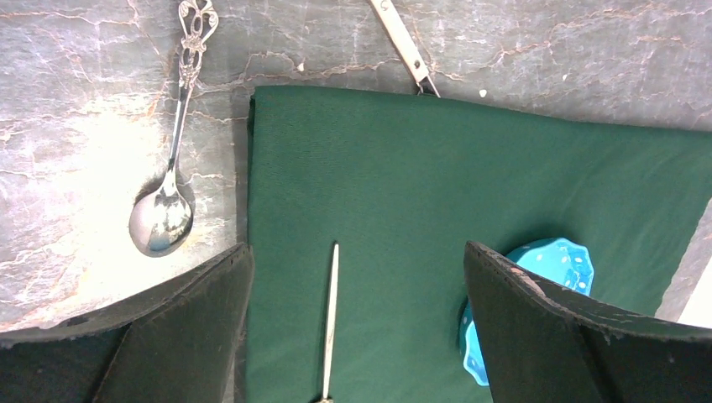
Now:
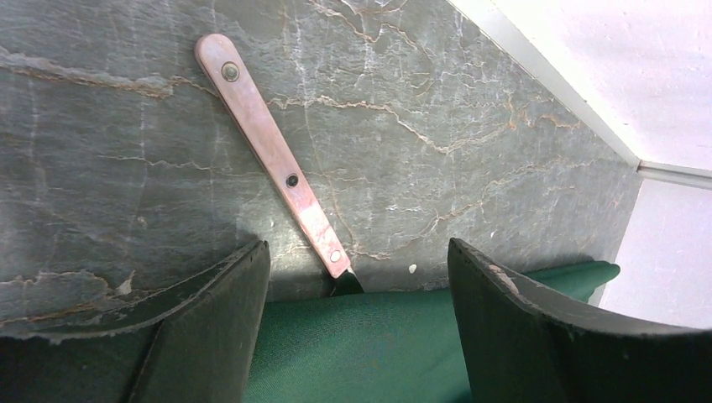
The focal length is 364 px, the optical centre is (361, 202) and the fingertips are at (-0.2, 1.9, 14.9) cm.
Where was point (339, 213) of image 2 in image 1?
[419, 37]
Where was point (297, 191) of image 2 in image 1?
[389, 17]
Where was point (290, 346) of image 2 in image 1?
[386, 128]
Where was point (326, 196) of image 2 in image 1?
[408, 23]
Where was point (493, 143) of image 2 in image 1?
out of view
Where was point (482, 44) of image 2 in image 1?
out of view
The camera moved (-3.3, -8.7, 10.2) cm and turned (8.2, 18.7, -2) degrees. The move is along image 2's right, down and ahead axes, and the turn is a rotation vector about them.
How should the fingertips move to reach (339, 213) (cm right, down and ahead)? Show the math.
Same point in image 1: (419, 37)
Lens distortion: small
With the camera's turn undone = (419, 37) rotated by (-8.2, -18.7, 2) degrees = (304, 97)
Shift in y = 97 - 213 = -116 px
Pixels from centre = 97 - 202 = -105 px
Depth = (focal length · move down - pixels from centre · move ahead) / shift = (364 · (-8.7) - (-105) · 10.2) / (-116) = (-3166.8 - (-1071)) / (-116) = -2095.8 / (-116) = 18.1 cm
Right of the camera = (x - centre x) · depth / focal length = (339 - 361) · 18.1 / 364 = -1.1 cm
Down from the camera = (y - centre y) · depth / focal length = (213 - 202) · 18.1 / 364 = 0.5 cm
From the fingertips = (right, down, depth) - fingertips = (-1.1, 0.5, 18.1) - (-0.2, 1.9, 14.9) = (-0.9, -1.4, 3.2) cm
Between the fingers? no
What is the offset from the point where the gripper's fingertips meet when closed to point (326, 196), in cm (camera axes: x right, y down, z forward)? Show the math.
Same point in image 1: (408, 23)
Lens distortion: small
With the camera's turn undone = (408, 23) rotated by (-8.2, -18.7, 2) degrees = (294, 82)
Shift in y = 82 - 196 = -114 px
Pixels from centre = 82 - 202 = -120 px
Depth = (focal length · move down - pixels from centre · move ahead) / shift = (364 · (-8.7) - (-120) · 10.2) / (-114) = (-3166.8 - (-1224)) / (-114) = -1942.8 / (-114) = 17.0 cm
Right of the camera = (x - centre x) · depth / focal length = (326 - 361) · 17.0 / 364 = -1.6 cm
Down from the camera = (y - centre y) · depth / focal length = (196 - 202) · 17.0 / 364 = -0.3 cm
From the fingertips = (right, down, depth) - fingertips = (-1.6, -0.3, 17.0) - (-0.2, 1.9, 14.9) = (-1.4, -2.2, 2.1) cm
Between the fingers? no
